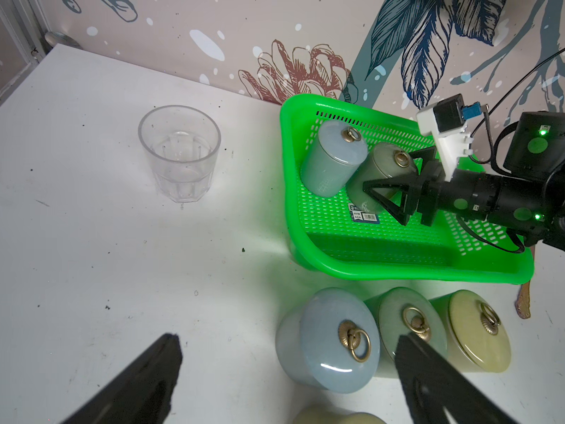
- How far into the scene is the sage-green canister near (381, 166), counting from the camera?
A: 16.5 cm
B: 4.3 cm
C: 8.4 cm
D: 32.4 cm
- D
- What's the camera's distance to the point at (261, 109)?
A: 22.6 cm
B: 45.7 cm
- B
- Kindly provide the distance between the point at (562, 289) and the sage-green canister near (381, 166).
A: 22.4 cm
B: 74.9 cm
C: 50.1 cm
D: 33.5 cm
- C
